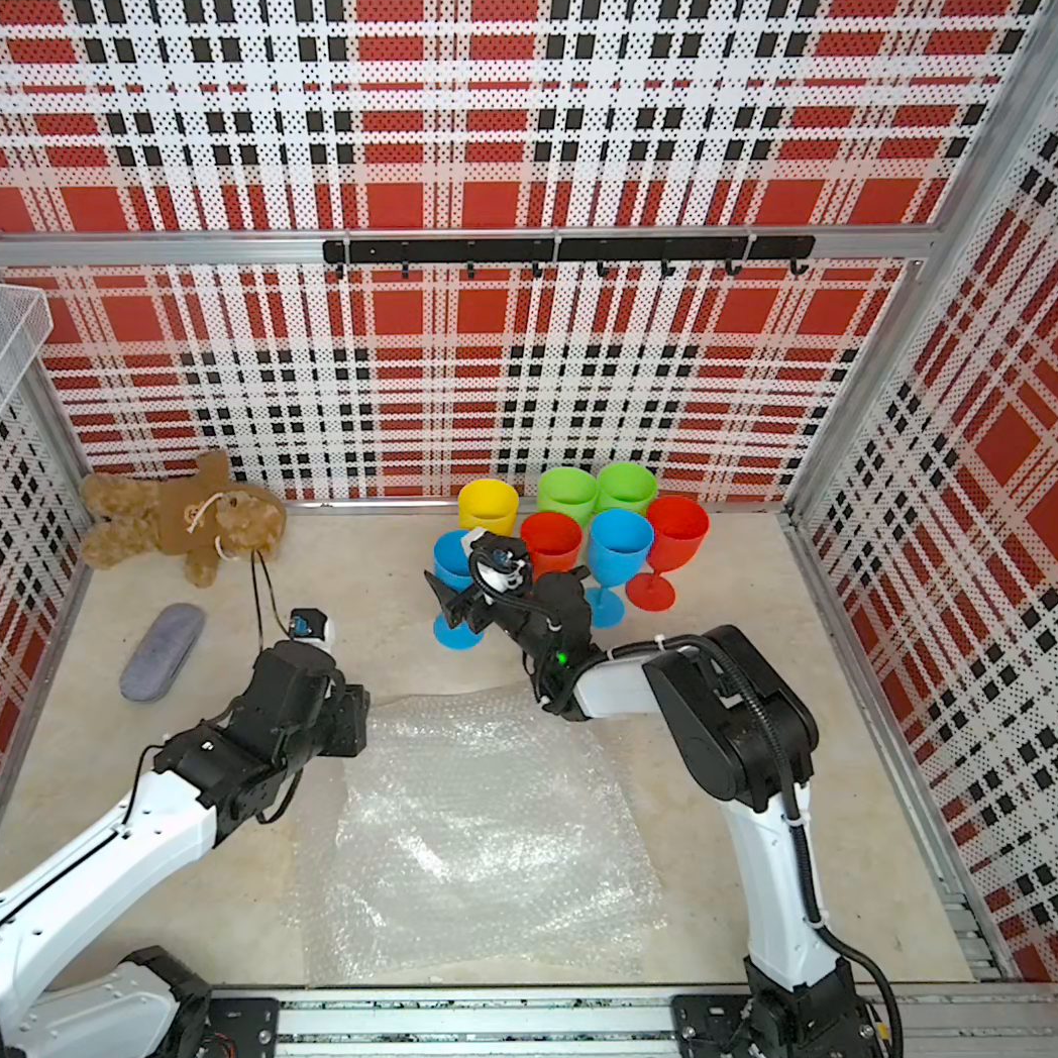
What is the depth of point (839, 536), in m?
1.173
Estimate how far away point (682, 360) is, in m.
1.079
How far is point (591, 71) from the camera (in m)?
0.782
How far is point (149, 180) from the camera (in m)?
0.864
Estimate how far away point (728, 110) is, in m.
0.816
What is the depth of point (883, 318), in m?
1.002
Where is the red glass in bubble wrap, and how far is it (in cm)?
(676, 529), 98.9 cm
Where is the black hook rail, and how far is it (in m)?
(736, 249), 0.904 m
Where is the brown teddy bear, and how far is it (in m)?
(208, 519), 1.116 m
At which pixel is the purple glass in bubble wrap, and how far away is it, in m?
(167, 640), 1.035 m
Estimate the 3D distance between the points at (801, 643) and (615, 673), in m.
0.504
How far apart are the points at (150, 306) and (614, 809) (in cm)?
87.9
